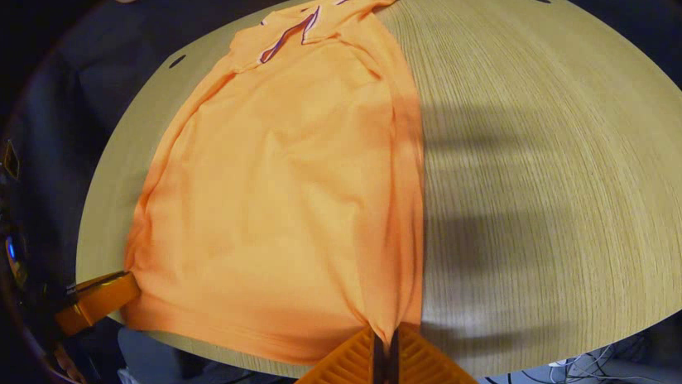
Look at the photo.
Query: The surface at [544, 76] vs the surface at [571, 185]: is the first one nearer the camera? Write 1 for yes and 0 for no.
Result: 0
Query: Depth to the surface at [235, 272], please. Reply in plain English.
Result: Relative to the camera, the surface at [235, 272] sits at a depth of 0.169 m.
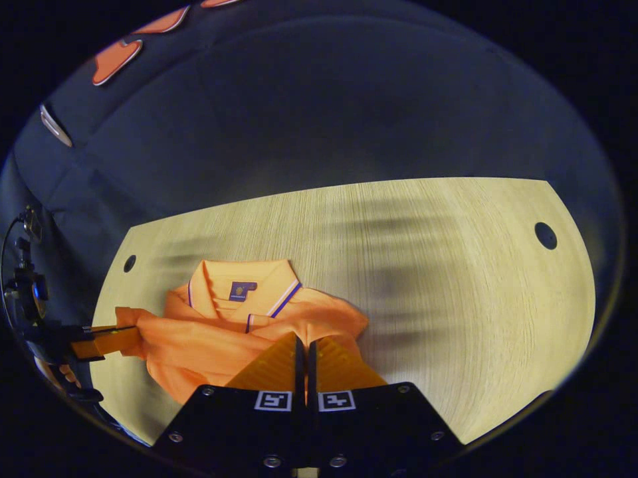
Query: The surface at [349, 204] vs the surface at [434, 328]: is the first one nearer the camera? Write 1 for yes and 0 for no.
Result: 0
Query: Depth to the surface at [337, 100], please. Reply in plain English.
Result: Relative to the camera, the surface at [337, 100] sits at a depth of 0.196 m.
